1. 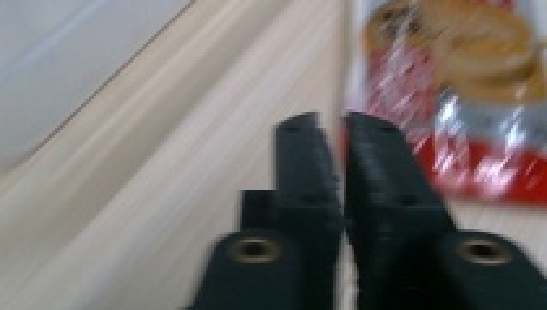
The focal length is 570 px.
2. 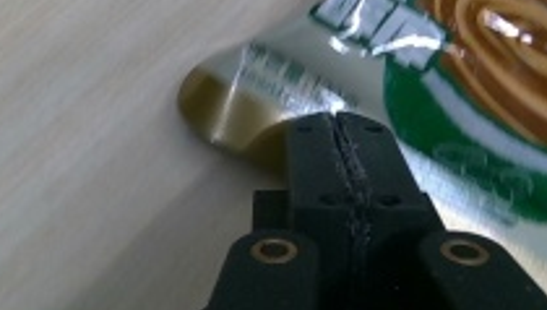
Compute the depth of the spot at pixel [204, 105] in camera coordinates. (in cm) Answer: It's 12.0 cm away.
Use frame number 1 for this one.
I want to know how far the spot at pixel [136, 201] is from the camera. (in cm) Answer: Maybe 18.1 cm.
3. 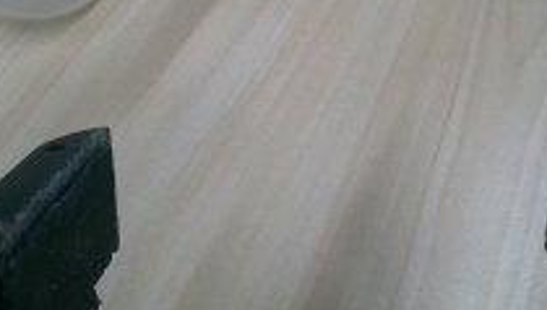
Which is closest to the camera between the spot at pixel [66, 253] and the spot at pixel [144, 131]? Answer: The spot at pixel [66, 253] is the nearer one.
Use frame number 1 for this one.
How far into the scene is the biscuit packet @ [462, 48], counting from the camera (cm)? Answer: Estimated at 21.4 cm.
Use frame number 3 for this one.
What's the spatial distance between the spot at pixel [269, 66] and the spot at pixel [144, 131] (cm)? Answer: About 4.1 cm, straight-line.
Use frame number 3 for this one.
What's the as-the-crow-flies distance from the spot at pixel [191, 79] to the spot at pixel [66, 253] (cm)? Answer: The distance is about 9.1 cm.
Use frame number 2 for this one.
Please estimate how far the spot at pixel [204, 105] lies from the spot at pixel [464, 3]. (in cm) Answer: About 6.4 cm.
